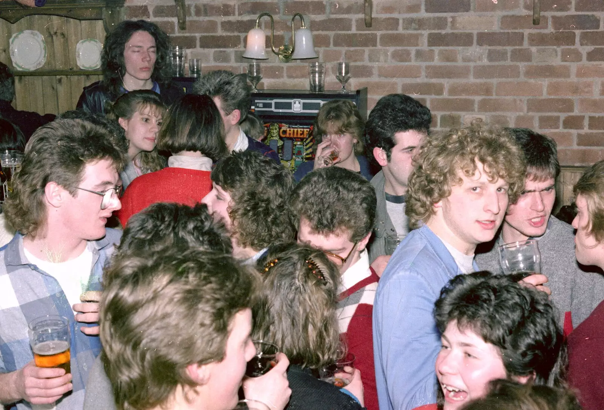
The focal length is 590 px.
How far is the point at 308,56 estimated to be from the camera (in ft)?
16.0

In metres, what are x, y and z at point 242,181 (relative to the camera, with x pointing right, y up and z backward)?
(-0.23, 0.09, -2.24)

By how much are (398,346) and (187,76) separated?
4.21 m

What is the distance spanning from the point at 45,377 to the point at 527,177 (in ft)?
5.88

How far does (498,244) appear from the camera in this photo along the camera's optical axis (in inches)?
94.9

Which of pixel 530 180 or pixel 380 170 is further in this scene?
pixel 380 170

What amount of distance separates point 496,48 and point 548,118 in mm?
710

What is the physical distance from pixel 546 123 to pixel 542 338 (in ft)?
12.6

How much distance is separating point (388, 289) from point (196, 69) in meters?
3.89

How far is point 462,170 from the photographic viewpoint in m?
1.84

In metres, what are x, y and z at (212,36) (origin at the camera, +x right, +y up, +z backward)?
(-0.79, 1.49, -5.18)

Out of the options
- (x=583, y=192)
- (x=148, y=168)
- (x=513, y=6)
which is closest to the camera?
(x=583, y=192)

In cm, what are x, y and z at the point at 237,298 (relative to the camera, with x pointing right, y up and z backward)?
(-13, -18, -115)

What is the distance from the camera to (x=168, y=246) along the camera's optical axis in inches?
48.2

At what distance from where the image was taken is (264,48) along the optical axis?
492 cm

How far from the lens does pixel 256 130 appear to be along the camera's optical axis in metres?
4.30

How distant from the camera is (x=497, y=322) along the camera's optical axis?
4.37 ft

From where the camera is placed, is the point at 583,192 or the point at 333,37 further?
the point at 333,37

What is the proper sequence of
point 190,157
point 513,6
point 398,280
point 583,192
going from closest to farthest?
point 398,280
point 583,192
point 190,157
point 513,6

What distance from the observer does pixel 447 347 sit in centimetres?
140

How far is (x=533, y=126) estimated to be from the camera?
4777mm

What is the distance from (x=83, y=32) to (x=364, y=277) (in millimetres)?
4549

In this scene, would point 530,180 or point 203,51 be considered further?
point 203,51
